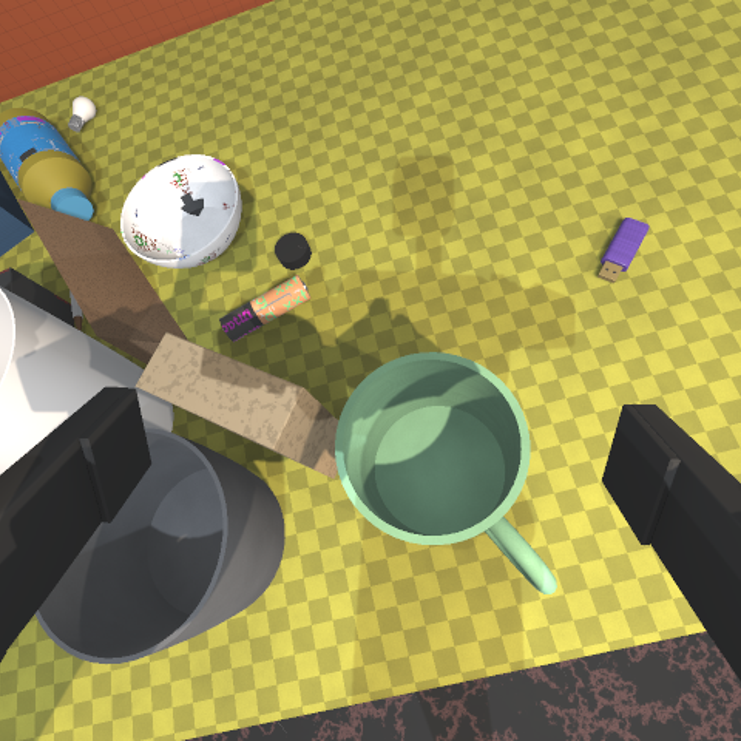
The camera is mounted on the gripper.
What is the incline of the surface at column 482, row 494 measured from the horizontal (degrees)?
About 0°.
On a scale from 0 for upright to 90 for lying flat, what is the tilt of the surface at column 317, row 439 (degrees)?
About 0°.
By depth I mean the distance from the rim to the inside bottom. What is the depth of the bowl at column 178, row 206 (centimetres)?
About 4 centimeters.
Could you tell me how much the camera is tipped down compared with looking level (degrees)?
About 68°.
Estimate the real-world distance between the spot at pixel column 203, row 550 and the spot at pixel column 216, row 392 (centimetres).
About 15 centimeters.
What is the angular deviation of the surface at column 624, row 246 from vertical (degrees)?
About 90°.
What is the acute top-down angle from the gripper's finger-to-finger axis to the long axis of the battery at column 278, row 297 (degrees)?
About 30°.
